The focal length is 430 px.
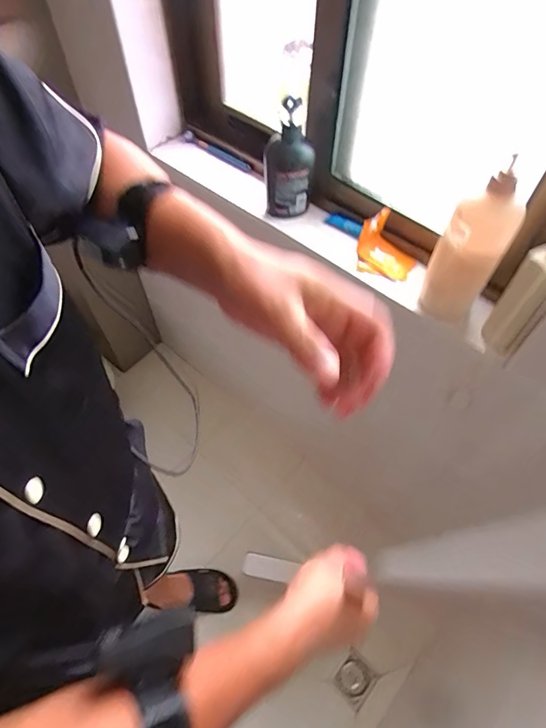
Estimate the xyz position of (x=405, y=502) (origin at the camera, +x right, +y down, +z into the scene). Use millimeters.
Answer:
(370, 384, 1207)

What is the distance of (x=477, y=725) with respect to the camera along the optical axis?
103.9cm

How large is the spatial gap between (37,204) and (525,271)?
56.1 cm

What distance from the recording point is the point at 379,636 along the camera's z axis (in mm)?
1230

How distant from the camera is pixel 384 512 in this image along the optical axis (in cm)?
124.3

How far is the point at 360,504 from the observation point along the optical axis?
1.285m

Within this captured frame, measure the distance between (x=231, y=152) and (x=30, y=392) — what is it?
2.520 ft

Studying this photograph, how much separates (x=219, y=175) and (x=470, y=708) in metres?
1.398

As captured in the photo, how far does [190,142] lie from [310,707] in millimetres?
1460

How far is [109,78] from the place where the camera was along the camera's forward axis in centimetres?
82.7

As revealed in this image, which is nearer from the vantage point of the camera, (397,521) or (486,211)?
(486,211)

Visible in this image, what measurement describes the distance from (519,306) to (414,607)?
99.8 cm

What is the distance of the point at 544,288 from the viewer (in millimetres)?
550

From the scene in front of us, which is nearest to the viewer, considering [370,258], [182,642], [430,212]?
[182,642]

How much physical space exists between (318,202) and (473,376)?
42.7 centimetres

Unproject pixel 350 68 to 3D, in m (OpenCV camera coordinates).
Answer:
(0.114, -0.434, 0.638)

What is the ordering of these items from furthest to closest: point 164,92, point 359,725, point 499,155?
1. point 359,725
2. point 164,92
3. point 499,155

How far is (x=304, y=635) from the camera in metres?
0.368

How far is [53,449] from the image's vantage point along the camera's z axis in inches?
12.62

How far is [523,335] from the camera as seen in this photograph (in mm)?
610

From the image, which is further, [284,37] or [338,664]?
[338,664]

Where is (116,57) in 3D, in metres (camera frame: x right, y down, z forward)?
(-0.288, -0.564, 0.797)

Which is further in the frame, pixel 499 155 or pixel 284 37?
pixel 284 37
